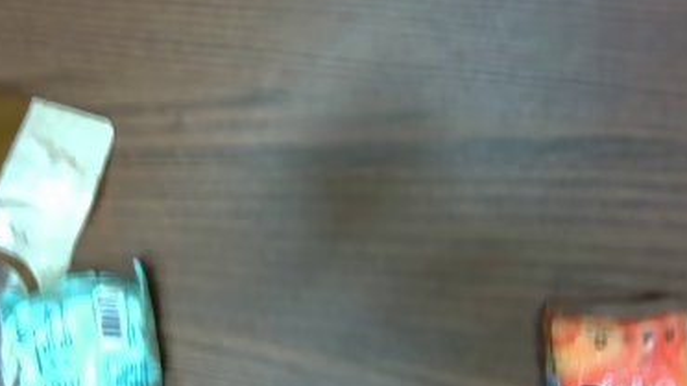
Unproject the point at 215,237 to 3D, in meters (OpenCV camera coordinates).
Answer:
(-0.063, 0.022, 0.290)

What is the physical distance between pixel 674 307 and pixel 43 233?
29.1 cm

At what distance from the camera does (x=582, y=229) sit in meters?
0.275

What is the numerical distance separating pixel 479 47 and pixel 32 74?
218 millimetres

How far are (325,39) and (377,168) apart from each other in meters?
0.064

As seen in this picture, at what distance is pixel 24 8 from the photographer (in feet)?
0.937

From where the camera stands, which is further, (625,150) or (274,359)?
(274,359)

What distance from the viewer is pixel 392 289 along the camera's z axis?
0.285 m

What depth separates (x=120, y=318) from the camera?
0.914ft

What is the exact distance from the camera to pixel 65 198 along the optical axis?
0.909ft

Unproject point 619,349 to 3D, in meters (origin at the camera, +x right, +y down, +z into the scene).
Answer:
(0.109, 0.062, 0.250)

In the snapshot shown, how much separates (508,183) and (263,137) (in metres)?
0.113

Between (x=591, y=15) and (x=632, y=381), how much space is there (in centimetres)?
15.1

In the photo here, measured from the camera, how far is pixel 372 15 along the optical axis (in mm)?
272

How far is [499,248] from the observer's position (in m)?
0.279

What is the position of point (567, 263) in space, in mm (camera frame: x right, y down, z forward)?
(98, 31, 277)

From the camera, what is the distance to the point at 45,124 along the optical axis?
28.1 centimetres

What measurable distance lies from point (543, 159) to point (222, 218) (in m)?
0.150

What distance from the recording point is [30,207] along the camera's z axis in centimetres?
27.3
